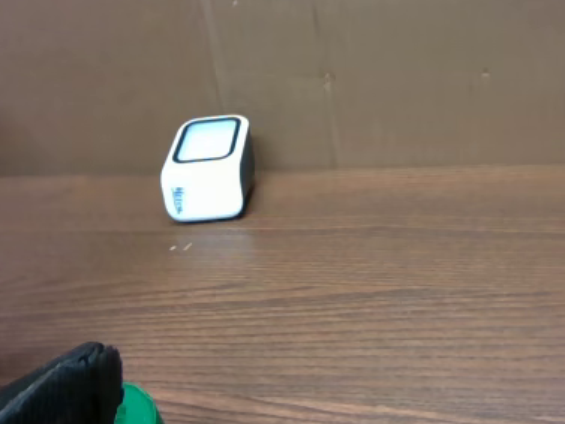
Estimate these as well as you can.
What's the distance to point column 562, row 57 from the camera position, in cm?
49.1 cm
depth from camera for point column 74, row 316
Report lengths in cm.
45.6 cm
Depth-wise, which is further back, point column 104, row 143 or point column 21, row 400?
Point column 104, row 143
